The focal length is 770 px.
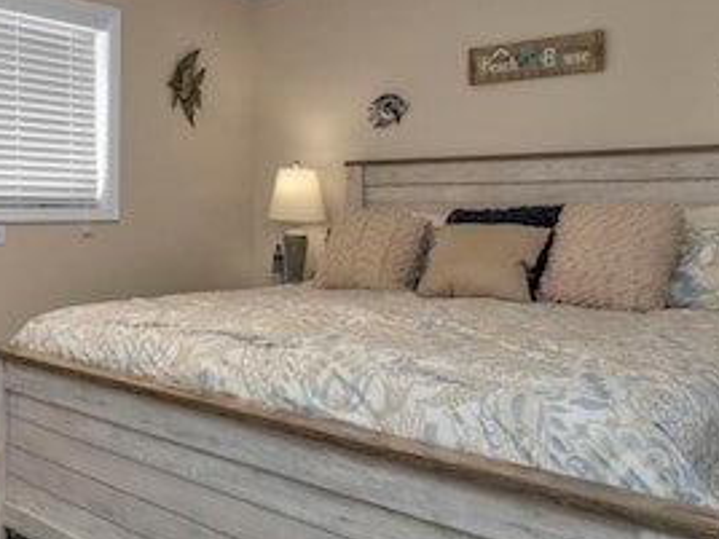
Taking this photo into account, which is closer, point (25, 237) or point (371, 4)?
point (25, 237)

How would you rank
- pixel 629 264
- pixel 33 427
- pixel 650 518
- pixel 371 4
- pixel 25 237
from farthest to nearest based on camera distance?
pixel 371 4 > pixel 25 237 > pixel 629 264 > pixel 33 427 > pixel 650 518

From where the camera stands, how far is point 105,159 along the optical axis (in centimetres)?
386

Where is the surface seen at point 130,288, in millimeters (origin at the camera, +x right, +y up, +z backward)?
(-1264, -101, -4046)

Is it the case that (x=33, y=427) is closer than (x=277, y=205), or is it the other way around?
(x=33, y=427)

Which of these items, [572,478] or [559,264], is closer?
[572,478]

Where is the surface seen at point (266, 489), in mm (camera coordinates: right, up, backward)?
(-233, -523, -1858)

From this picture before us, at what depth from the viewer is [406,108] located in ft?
13.8

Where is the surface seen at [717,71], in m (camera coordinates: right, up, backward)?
(1.44, 0.83, -3.44)

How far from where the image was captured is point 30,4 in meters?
3.39

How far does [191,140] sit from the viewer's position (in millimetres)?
4359

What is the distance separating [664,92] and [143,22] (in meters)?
2.56

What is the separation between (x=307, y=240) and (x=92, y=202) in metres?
1.26

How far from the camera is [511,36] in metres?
3.89

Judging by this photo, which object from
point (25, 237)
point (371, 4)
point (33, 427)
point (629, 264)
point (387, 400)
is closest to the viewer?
point (387, 400)

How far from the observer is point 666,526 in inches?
53.5

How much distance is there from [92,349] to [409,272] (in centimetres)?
158

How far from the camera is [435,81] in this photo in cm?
412

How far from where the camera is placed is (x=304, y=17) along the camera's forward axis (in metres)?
4.56

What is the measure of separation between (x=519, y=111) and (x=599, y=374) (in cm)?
240

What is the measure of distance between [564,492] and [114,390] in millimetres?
1269

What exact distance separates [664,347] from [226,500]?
1184 millimetres

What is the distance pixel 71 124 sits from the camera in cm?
368
